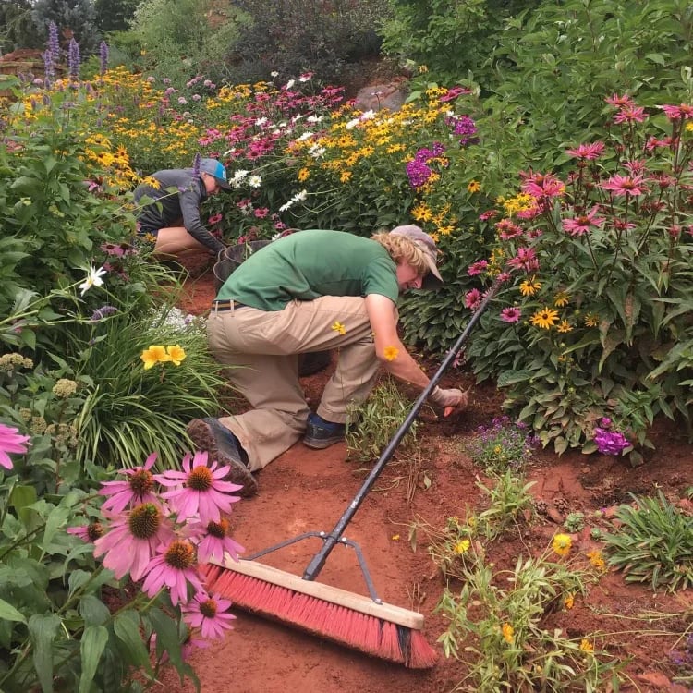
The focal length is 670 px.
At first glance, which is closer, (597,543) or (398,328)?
(597,543)

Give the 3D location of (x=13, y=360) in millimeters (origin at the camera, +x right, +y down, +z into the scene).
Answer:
(-959, 41, 1923)

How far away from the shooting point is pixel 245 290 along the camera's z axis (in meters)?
3.30

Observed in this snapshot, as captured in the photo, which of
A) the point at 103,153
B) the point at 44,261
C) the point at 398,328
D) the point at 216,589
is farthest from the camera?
the point at 398,328

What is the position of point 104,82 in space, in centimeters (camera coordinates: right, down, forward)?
(-237, -259, 655)

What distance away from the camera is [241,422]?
3.22 meters

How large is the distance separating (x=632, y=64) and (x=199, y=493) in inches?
122

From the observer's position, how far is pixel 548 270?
3.03 metres

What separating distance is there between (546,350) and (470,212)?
104 centimetres

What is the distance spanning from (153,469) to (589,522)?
180 cm

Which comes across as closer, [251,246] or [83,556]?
[83,556]

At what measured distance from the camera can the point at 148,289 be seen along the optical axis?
3.81m

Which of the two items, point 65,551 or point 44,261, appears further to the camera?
point 44,261

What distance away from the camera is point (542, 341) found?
3.07 m

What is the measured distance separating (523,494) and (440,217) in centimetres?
170

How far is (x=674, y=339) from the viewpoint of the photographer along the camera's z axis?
2.79 meters

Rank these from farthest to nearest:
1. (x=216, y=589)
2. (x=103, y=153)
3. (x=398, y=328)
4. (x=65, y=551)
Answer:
(x=398, y=328) > (x=103, y=153) > (x=216, y=589) > (x=65, y=551)

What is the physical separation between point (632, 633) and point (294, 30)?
8.52m

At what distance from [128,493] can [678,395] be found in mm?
2253

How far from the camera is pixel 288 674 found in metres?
2.09

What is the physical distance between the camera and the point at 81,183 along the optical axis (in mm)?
2943

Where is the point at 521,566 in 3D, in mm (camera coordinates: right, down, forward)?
(603, 759, 2301)

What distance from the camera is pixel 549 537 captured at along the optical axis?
2531 millimetres
